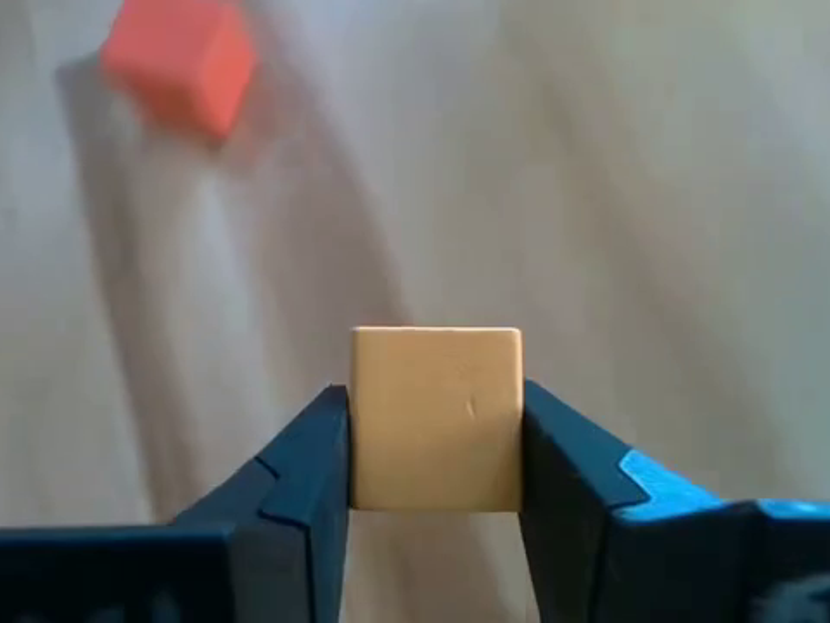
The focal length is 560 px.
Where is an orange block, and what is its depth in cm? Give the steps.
Position in the image: (177, 54)
Opposite edges: (106, 43), (249, 77)
Size in the image = √((249 - 106)² + (77 - 43)²) = 147 px
Physical size ≈ 4.3 cm
Depth = focal length × physical size / size in the image = 560 × 4.3 / 147 = 16.4 cm
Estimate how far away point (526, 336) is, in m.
0.167
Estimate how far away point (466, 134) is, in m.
0.181
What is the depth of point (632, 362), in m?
0.163
